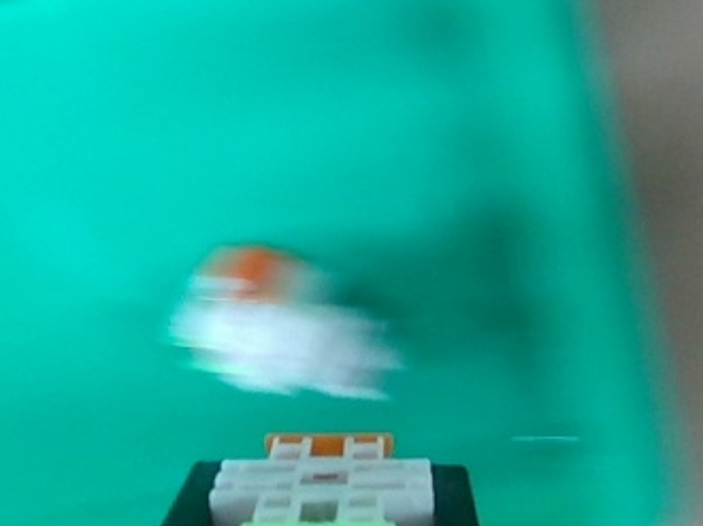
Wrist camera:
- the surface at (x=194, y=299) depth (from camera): 30.1 cm
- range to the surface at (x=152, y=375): 31.8 cm
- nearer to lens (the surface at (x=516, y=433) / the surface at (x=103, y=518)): the surface at (x=516, y=433)
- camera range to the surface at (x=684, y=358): 28.6 cm
